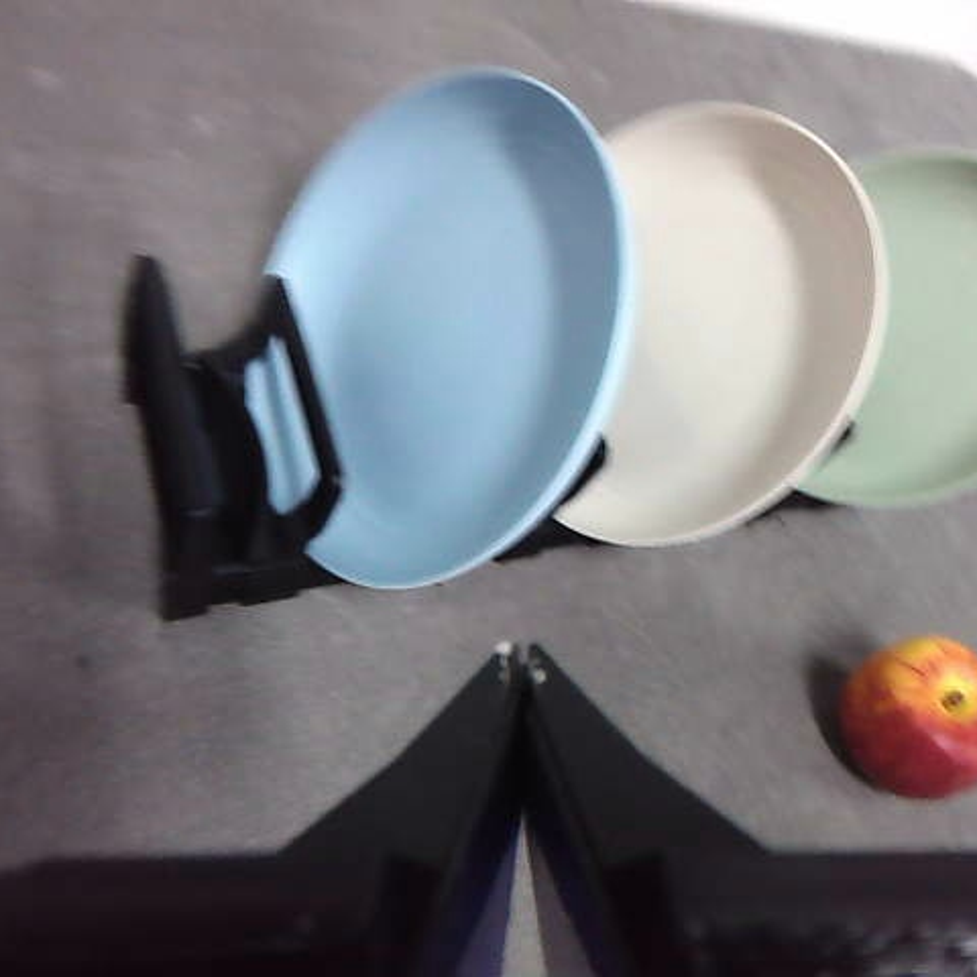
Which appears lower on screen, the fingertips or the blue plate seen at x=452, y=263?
the fingertips

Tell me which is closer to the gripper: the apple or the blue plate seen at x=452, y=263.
the blue plate

